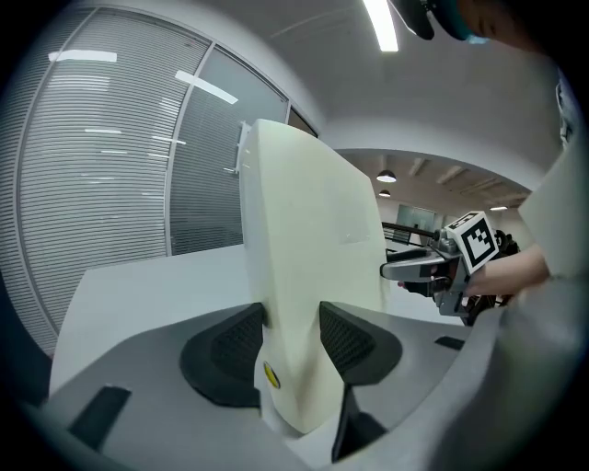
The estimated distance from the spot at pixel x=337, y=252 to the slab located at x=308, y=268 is 0.035 m.
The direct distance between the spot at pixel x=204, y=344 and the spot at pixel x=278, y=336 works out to 0.060 m.
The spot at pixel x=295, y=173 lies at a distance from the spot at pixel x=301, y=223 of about 0.042 m.
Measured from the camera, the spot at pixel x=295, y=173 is 0.108 m away.
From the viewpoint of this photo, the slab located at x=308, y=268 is 0.105 m away.
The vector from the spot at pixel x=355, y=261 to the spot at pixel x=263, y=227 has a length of 0.102 m.
